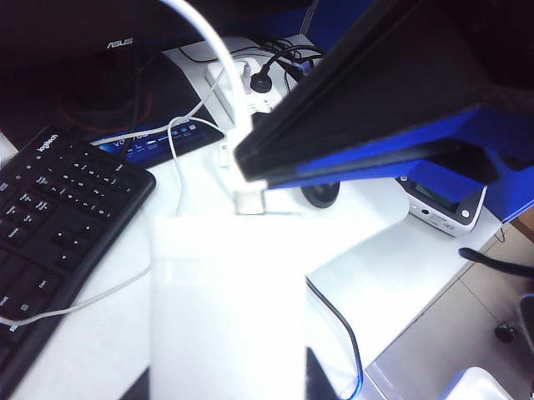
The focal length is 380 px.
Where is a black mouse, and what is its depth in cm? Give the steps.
Position in the image: (321, 196)
Opposite edges: (306, 198), (337, 194)
Span in the image = √((337 − 306)² + (198 − 194)²) = 31 px
True span ≈ 4.4 cm
Distance from the camera = focal length × true span ÷ span in the image = 380 × 4.4 ÷ 31 = 53.9 cm
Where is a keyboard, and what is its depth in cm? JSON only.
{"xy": [69, 196], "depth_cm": 41.1}
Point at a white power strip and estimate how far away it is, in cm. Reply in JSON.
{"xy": [260, 102], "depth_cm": 58.4}
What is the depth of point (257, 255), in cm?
9.3
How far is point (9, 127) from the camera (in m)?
0.463
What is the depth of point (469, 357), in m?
1.366
